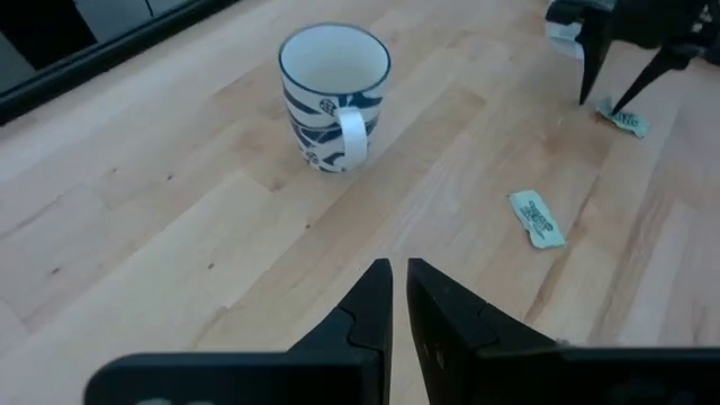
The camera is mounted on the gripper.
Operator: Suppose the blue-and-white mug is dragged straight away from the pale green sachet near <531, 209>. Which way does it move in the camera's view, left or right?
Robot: Left.
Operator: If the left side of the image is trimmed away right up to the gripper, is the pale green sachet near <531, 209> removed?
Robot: No.
